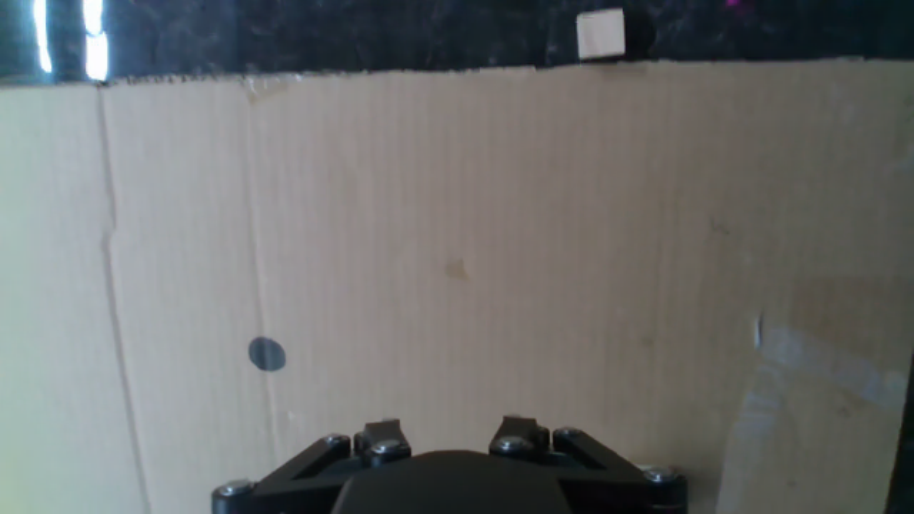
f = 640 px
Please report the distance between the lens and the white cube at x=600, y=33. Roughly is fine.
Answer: 31 centimeters
